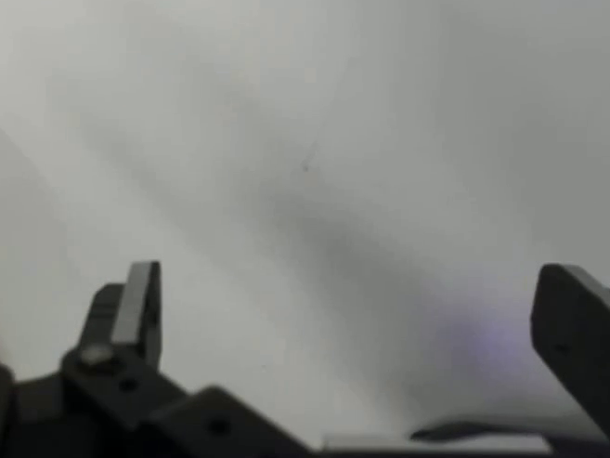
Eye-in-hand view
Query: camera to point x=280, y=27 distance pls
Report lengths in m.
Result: 0.216 m.
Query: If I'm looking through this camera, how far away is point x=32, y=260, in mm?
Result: 285 mm.
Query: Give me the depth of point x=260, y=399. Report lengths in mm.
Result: 299 mm.
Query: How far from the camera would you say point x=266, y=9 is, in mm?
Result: 214 mm.
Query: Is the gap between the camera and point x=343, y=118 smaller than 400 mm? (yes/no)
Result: Yes.
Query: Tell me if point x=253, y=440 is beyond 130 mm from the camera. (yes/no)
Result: No.
